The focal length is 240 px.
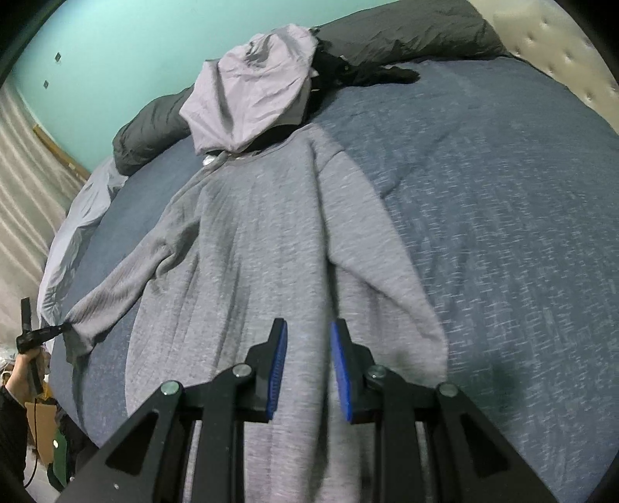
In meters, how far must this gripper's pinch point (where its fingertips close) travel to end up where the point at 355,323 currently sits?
0.106

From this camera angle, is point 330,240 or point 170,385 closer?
point 170,385

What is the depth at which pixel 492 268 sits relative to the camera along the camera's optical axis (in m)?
0.194

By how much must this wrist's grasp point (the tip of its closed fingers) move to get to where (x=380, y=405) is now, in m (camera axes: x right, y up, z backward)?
(0.022, -0.010, 0.063)

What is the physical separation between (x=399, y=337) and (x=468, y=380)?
0.081 meters

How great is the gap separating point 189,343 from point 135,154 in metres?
1.037

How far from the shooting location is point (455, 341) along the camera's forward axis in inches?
7.09

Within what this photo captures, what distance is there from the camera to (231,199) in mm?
391

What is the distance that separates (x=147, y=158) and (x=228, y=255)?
95.8cm

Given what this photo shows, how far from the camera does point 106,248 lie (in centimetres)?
58.6

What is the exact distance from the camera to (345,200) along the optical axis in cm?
29.1

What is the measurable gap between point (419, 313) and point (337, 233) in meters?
0.125

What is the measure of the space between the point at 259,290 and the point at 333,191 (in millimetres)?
163

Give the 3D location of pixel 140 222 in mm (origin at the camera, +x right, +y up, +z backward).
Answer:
(-481, 123, -547)

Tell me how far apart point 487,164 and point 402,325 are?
0.879 ft

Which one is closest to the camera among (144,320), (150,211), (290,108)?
(144,320)

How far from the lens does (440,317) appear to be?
19.7cm

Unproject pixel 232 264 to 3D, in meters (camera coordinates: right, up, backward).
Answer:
(-0.105, 0.002, -0.315)

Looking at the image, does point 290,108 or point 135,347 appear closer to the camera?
point 135,347

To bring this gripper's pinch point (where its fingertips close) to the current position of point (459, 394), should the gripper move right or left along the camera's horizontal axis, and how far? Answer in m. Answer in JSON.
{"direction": "right", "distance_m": 0.050}

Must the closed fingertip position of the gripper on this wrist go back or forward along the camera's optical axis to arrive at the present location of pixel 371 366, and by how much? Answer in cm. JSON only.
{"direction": "back", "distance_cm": 4.8}

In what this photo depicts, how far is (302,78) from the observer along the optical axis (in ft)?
1.331

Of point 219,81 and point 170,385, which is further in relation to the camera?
point 219,81

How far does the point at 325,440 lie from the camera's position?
6.89 inches

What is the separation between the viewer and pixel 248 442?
185 mm

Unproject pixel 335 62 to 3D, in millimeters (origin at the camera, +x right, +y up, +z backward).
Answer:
(74, 577, -488)

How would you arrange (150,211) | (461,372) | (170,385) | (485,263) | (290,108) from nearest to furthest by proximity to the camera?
(170,385) < (461,372) < (485,263) < (290,108) < (150,211)
